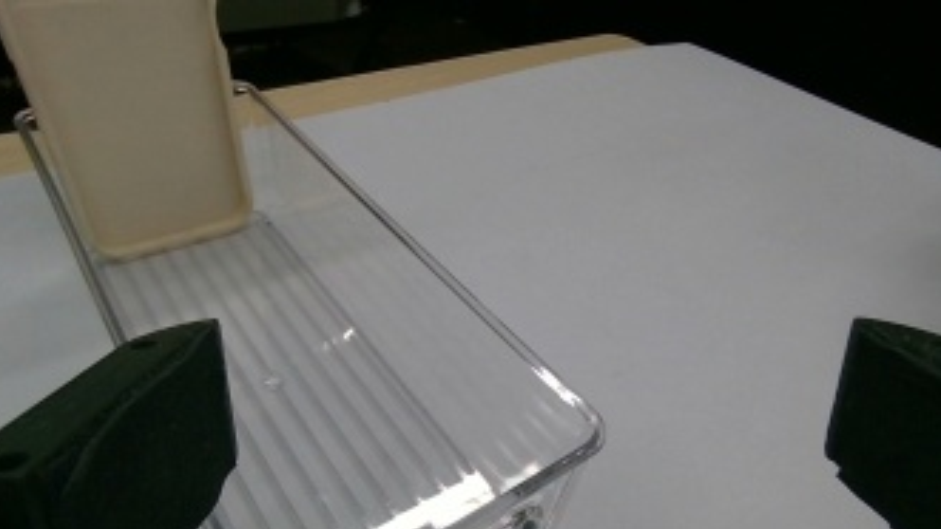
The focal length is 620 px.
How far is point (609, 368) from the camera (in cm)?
29.1
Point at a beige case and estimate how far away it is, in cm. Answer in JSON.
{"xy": [120, 63], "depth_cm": 26.1}
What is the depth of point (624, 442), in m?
0.260
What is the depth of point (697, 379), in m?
0.293
